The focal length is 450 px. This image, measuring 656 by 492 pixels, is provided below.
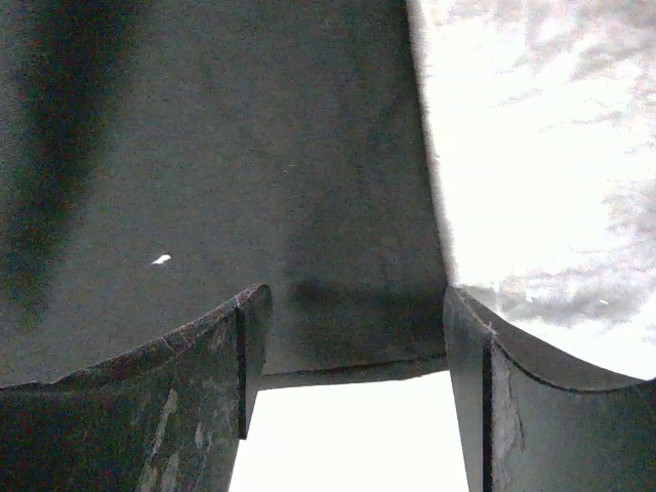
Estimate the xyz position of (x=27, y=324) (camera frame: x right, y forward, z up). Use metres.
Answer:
(-0.122, 0.193, -0.032)

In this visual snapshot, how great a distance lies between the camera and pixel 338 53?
0.135 m

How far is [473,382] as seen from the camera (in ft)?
0.334

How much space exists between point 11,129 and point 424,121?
14.4 centimetres

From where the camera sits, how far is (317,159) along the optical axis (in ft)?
0.484

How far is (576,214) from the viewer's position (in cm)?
14.0

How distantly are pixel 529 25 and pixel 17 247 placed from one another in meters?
0.197

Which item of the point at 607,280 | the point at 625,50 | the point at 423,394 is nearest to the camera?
the point at 625,50

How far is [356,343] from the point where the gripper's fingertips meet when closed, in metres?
0.027

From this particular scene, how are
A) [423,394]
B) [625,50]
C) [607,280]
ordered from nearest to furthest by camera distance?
[625,50] < [607,280] < [423,394]

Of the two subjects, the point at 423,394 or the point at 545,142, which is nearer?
the point at 545,142

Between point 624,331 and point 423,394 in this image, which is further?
point 423,394

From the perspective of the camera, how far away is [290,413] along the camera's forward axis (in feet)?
0.614

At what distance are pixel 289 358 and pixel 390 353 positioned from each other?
0.039 m

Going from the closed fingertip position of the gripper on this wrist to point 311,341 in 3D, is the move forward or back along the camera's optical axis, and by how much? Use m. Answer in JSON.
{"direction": "forward", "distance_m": 0.022}

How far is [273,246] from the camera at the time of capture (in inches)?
6.34

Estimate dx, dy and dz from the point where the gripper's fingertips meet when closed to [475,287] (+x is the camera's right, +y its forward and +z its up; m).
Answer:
(0.042, 0.006, 0.003)

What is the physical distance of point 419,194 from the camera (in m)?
0.145

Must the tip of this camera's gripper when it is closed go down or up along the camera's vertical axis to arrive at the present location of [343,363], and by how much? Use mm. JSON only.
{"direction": "down", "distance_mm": 27}

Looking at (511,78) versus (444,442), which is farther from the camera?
(444,442)

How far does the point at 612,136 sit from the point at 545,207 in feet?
0.096

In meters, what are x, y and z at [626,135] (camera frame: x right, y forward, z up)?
(0.093, 0.129, 0.035)

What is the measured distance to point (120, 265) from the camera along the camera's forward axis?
175 mm

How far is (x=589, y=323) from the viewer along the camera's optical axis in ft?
0.493

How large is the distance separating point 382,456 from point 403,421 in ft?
0.067

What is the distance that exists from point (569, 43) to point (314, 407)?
0.160 meters

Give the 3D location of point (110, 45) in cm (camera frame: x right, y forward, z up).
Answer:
(-7.0, 15.0, 6.5)
